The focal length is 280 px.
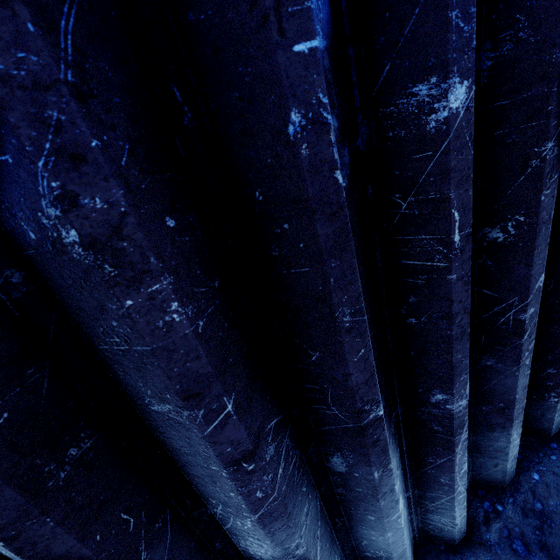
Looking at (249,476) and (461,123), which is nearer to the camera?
(461,123)

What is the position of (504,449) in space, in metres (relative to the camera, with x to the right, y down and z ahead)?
(1.47, 1.11, 1.84)

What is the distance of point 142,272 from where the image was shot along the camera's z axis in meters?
0.61

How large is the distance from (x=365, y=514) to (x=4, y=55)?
204cm

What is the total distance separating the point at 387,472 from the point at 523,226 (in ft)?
4.07

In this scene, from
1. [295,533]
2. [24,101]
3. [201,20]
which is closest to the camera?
[24,101]

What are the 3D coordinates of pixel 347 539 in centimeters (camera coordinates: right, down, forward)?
(39, 150, 162)

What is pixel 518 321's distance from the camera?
1393 mm

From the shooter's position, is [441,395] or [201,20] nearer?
[201,20]

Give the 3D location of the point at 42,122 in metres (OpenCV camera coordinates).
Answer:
(-0.40, -0.27, 0.47)

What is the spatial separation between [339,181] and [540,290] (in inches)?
50.8

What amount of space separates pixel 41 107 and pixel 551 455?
3207 mm

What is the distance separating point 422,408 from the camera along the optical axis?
4.64 feet

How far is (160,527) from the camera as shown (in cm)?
97

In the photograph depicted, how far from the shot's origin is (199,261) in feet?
2.40

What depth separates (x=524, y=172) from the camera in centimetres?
109

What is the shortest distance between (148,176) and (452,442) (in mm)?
1826

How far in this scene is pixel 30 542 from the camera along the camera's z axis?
0.69 metres

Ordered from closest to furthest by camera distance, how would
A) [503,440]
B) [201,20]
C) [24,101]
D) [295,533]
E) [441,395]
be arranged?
[24,101] → [201,20] → [295,533] → [441,395] → [503,440]

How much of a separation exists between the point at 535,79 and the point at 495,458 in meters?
2.20

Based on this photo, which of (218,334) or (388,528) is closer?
(218,334)

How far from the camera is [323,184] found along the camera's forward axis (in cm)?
72

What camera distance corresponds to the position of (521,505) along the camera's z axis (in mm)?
1911
